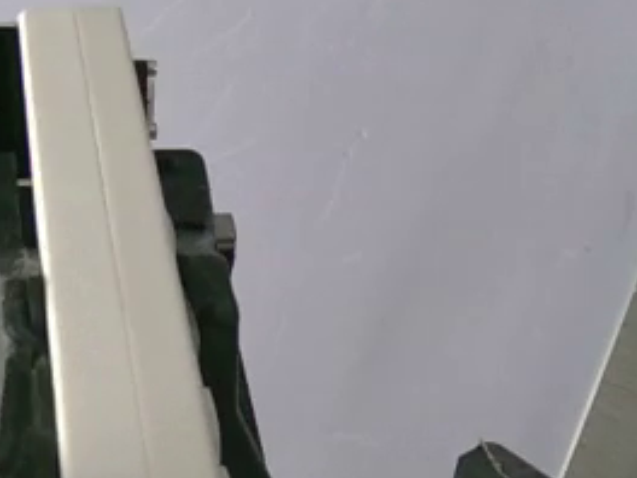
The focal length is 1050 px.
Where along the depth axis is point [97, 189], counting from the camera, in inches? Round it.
6 inches
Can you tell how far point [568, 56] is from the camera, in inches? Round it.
27 inches
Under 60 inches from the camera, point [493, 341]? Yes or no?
Yes
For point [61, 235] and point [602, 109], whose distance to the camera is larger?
Point [602, 109]
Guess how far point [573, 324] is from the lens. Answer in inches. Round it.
28 inches
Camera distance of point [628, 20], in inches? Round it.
27 inches
